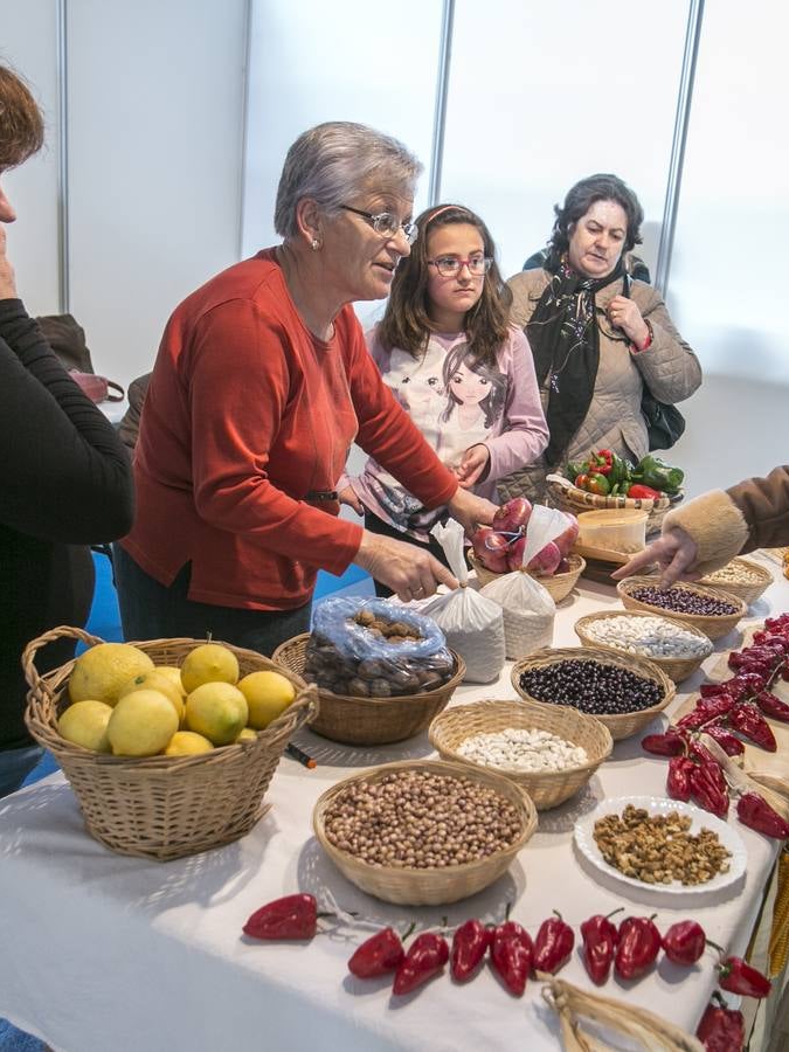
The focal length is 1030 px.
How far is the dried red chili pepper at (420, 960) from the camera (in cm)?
110.7
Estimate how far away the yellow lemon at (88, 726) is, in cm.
117.7
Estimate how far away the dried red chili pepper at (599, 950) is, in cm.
116.1
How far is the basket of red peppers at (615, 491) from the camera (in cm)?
284.6
